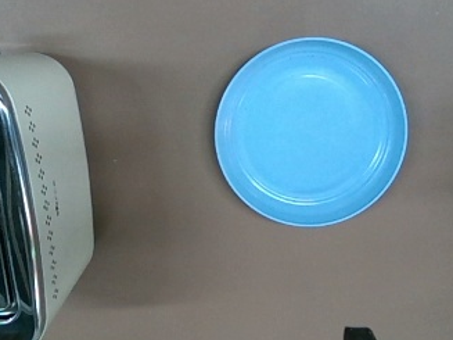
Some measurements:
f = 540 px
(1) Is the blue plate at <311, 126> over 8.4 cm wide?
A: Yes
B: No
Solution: A
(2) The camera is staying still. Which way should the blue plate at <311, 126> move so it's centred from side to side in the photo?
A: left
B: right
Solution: A
